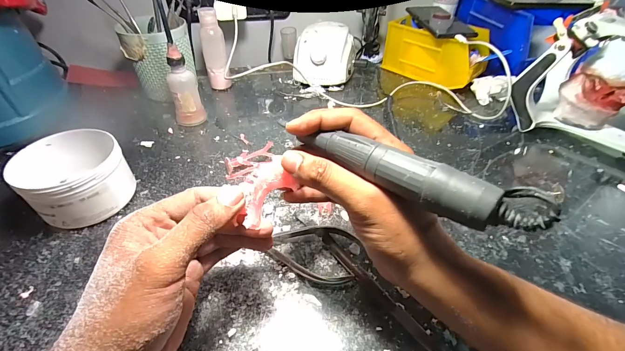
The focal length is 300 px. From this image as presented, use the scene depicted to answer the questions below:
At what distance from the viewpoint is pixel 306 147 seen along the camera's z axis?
9.36 inches

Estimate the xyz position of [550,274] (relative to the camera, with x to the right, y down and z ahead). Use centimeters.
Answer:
(22.2, 9.3, 27.6)

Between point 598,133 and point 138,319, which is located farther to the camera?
point 598,133

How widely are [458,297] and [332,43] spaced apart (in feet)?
1.504

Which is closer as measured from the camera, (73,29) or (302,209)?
(302,209)

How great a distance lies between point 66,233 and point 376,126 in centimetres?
32.1

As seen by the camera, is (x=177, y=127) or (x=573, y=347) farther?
(x=177, y=127)

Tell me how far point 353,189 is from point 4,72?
17.94 inches

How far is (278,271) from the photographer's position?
10.70 inches

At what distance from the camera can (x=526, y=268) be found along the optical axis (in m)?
0.279

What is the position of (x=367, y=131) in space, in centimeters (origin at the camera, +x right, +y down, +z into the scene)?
(3.9, -3.2, 21.1)

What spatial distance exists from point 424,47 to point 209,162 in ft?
1.388

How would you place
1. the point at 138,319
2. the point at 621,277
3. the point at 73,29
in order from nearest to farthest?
the point at 138,319 → the point at 621,277 → the point at 73,29

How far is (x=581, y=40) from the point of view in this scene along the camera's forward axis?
357mm

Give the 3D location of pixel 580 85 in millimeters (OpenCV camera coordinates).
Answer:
(357, -120, 394)

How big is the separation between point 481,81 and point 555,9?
0.299m

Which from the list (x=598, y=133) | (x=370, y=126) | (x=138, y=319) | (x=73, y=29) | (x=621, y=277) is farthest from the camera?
(x=73, y=29)

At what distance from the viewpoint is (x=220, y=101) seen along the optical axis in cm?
50.0

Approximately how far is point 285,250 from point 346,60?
14.66 inches

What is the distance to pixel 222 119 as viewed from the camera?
45.9 cm

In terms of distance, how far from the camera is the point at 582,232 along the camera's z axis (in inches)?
12.40

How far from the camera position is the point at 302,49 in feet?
1.726

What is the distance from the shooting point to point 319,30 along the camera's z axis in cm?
53.9
